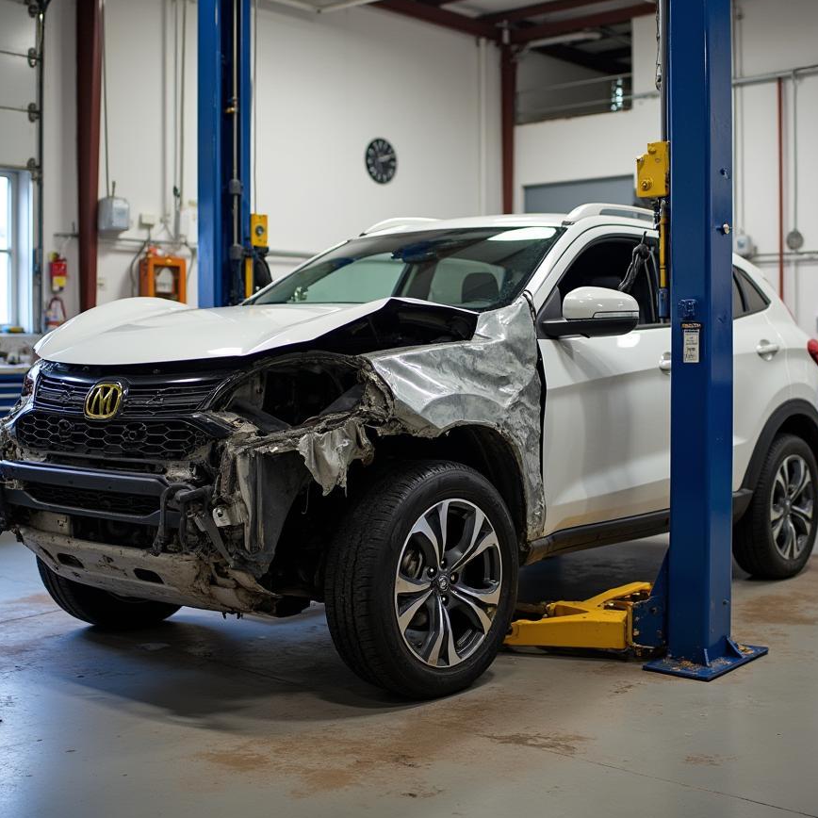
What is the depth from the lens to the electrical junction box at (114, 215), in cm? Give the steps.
Edge pixels: (114, 196), (114, 234)
Real size across the line of sight ≈ 33.7 cm
Apparent size = 234 - 196 = 38 px
Focal length ≈ 1140 px
Depth = focal length × real size / apparent size = 1140 × 33.7 / 38 = 1011.0 cm
